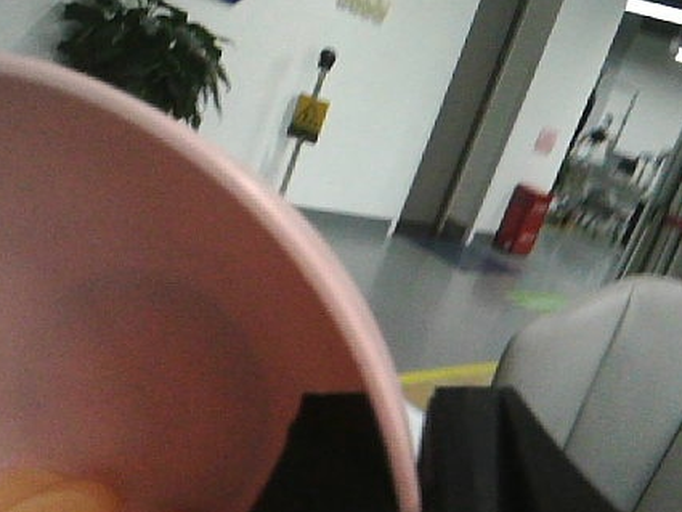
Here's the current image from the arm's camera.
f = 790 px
The range from the camera to the spot at (347, 503) is 8.6 cm.
Of the spot at (674, 406) and the spot at (328, 397), the one with the larger depth is the spot at (674, 406).
Checking the spot at (564, 392) against the spot at (69, 374), the one with less depth is the spot at (69, 374).
From the spot at (347, 503) to the spot at (564, 392) it is 102.2 cm.
The camera is separated from the spot at (618, 446) by 104.2 cm.
The spot at (581, 390) sits 105.6 cm from the camera.
